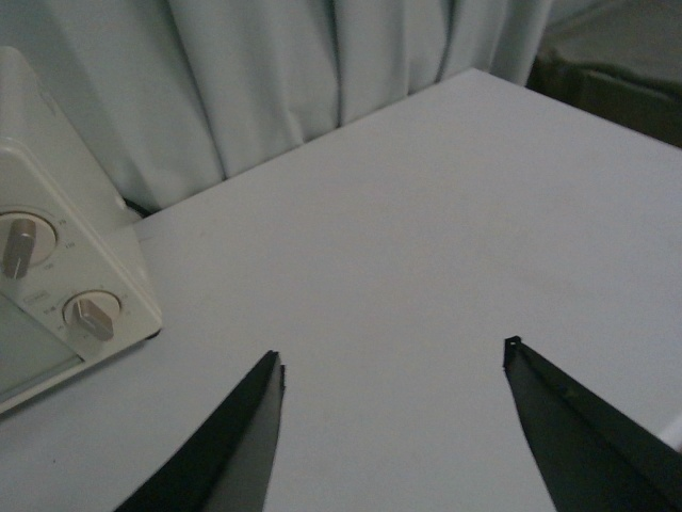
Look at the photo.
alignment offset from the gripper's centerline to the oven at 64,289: Left 0.191 m, down 0.085 m.
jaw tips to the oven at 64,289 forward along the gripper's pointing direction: 0.154 m.
